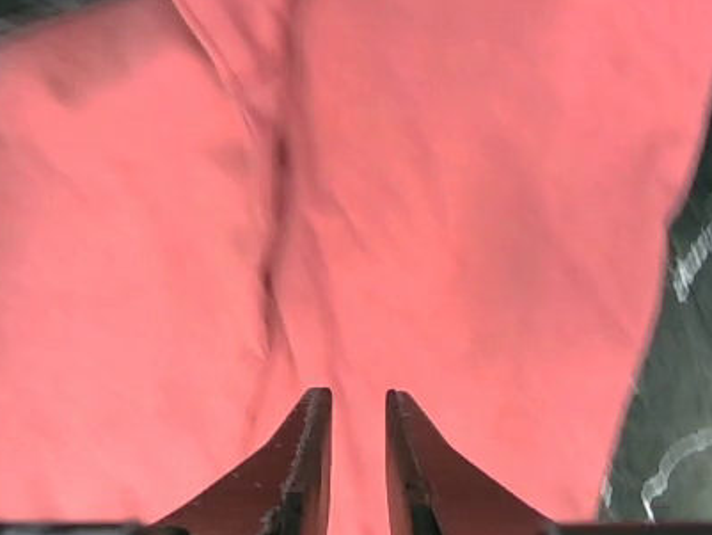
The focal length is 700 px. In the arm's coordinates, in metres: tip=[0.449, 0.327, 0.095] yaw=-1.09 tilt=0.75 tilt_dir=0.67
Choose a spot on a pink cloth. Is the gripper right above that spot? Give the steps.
Pink cloth: pixel (476, 64)
Going straight down, the gripper lands at: (396, 348)
Offset right in the image: about 0.023 m
Offset up in the image: about 0.084 m
Image right, in the arm's axes = (cos(yaw), sin(yaw)) = (cos(-1.09), sin(-1.09)) = (0.462, -0.887)
Image up, in the arm's axes = (-sin(yaw), cos(yaw)) = (0.887, 0.462)
Move = offset right * image right + offset up * image up = 0.023 * (0.462, -0.887) + 0.084 * (0.887, 0.462) = (0.085, 0.018) m
New position = tip + move = (0.449, 0.327) + (0.085, 0.018) = (0.534, 0.345) m
Distance to move = sqrt(0.085^2 + 0.018^2) = 0.087 m
Lined up (within 0.02 m)? 0.087 >= 0.02, so no
